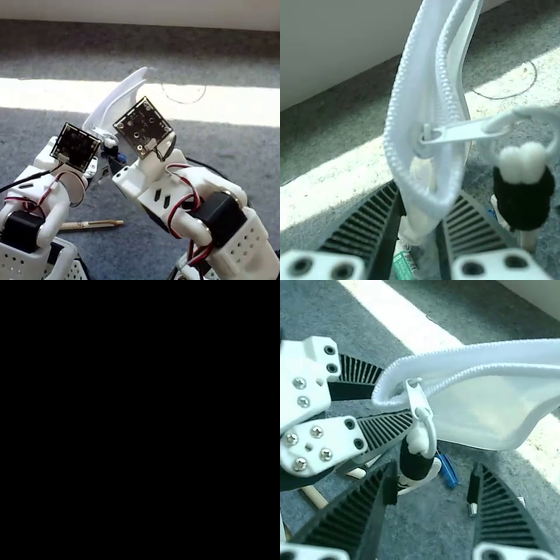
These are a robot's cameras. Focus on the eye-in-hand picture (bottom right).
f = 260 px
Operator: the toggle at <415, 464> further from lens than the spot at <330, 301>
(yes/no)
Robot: No
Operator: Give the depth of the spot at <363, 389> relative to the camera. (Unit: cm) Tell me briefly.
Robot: Seen from the camera, the spot at <363, 389> lies at a depth of 17.5 centimetres.
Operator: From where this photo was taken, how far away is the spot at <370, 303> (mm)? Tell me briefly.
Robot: The spot at <370, 303> lies at roughly 456 millimetres from the camera.
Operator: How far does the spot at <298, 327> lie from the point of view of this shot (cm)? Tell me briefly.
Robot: The spot at <298, 327> lies at roughly 41.8 centimetres from the camera.
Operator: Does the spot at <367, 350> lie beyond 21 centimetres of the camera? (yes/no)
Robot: Yes
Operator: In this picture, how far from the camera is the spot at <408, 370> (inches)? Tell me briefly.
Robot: In camera coordinates, the spot at <408, 370> has a depth of 6.1 inches.
